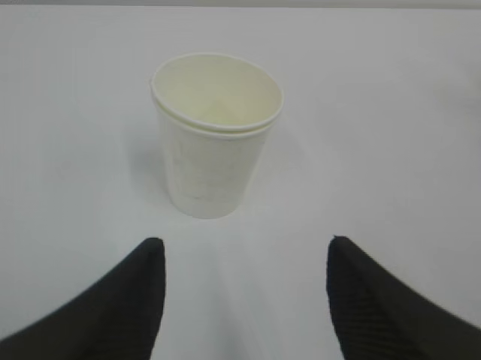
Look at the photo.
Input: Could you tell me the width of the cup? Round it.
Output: Just about 0.06 m.
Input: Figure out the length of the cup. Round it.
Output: It's about 0.10 m long.
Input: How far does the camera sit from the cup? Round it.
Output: Roughly 0.24 m from the viewpoint.
